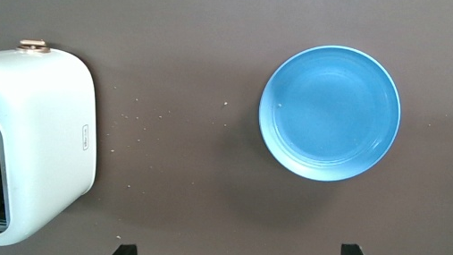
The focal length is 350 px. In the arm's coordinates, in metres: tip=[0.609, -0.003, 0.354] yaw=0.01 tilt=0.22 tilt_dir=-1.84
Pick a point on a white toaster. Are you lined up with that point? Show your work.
White toaster: at (28, 142)
Spot straight below the gripper: (268, 93)
Gap right in the picture ≈ -0.264 m
Gap up in the picture ≈ -0.023 m
Picture right, in the arm's axes = (cos(yaw), sin(yaw)) = (cos(0.01), sin(0.01)) = (1.000, 0.010)
Picture up, in the arm's axes = (-sin(yaw), cos(yaw)) = (-0.010, 1.000)
Move = gap right × picture right + gap up × picture up = -0.264 × (1.000, 0.010) + (-0.023) × (-0.010, 1.000) = (-0.264, -0.026) m
Target = tip + move = (0.609, -0.003) + (-0.264, -0.026) = (0.345, -0.029) m
Distance to move = √((-0.264)² + (-0.026)²) = 0.265 m
Lined up (within 0.02 m)? 0.265 ≥ 0.02, so no
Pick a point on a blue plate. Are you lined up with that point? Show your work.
Blue plate: at (331, 113)
Spot straight below the gripper: (268, 93)
Gap right in the picture ≈ 0.090 m
Gap up in the picture ≈ -0.035 m
Picture right, in the arm's axes = (cos(yaw), sin(yaw)) = (cos(0.01), sin(0.01)) = (1.000, 0.010)
Picture up, in the arm's axes = (-sin(yaw), cos(yaw)) = (-0.010, 1.000)
Move = gap right × picture right + gap up × picture up = 0.090 × (1.000, 0.010) + (-0.035) × (-0.010, 1.000) = (0.090, -0.034) m
Target = tip + move = (0.609, -0.003) + (0.090, -0.034) = (0.699, -0.037) m
Distance to move = √(0.090² + (-0.034)²) = 0.096 m
Lined up (within 0.02 m)? 0.096 ≥ 0.02, so no
